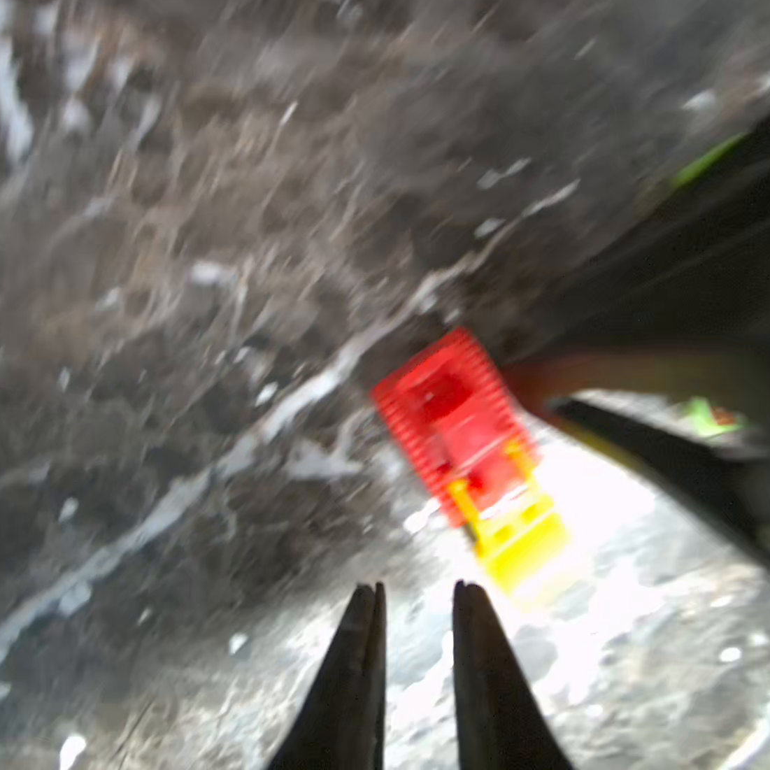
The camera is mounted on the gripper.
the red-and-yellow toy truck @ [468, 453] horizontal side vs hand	Right.
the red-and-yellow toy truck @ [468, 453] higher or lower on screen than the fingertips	Higher.
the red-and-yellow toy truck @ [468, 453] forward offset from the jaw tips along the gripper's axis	3.7 centimeters.
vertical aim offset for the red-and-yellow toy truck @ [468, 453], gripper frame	0.6 centimeters up.
